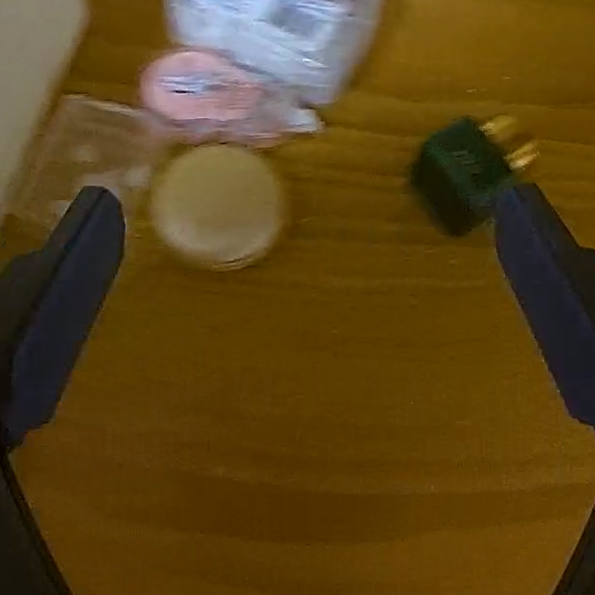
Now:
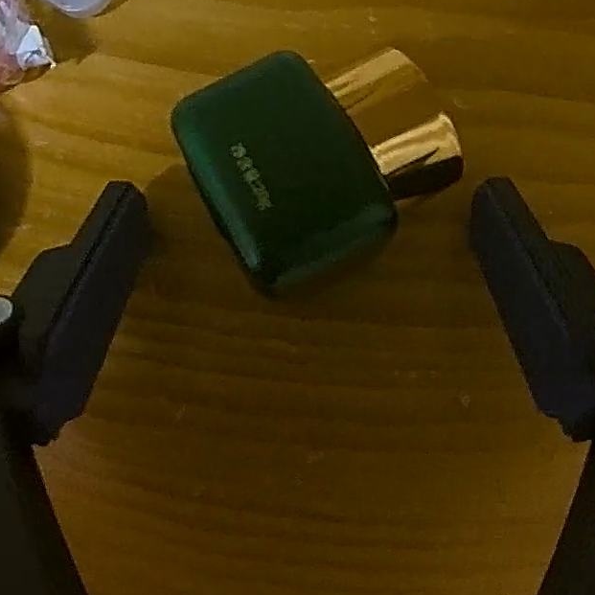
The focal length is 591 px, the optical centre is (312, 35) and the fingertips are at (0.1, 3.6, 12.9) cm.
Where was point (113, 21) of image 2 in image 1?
[335, 108]
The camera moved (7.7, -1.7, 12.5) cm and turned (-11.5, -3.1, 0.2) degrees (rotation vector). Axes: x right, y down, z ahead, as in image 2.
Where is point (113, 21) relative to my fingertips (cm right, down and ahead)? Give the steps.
Match in image 1: (335, 108)
Lens distortion: small
With the camera's turn undone = (335, 108) rotated by (11.5, 3.1, -0.2) degrees = (367, -11)
Shift in x = 367 − 113 = 254 px
Pixels from centre = 367 − 312 = 55 px
Depth = (focal length × move right − pixels from centre × move ahead) / shift = (591 × 7.7 − 55 × 12.5) / 254 = (4550.7 − 687.5) / 254 = 3863.2 / 254 = 15.2 cm
Right of the camera ≈ -5.3 cm
Down from the camera ≈ -0.4 cm
From the fingertips = (right, down, depth) − fingertips = (-5.3, -0.4, 15.2) − (0.1, 3.6, 12.9) = (-5.4, -4.0, 2.3) cm
Would the fingertips close on that exact spot? no
